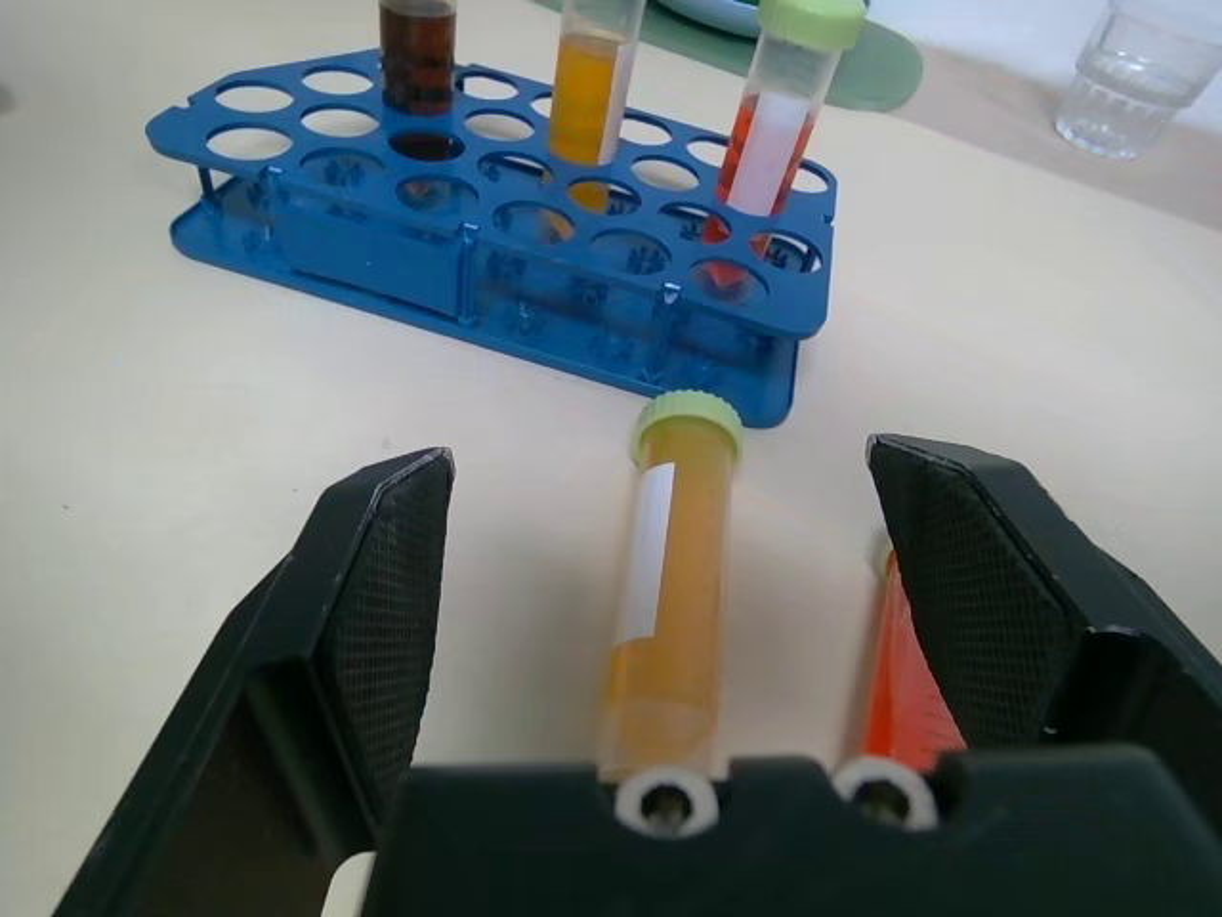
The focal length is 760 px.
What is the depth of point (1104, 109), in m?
0.493
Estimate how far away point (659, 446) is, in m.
0.225
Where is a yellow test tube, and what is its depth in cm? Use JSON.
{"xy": [663, 686], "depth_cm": 17.9}
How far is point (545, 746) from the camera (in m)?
0.184
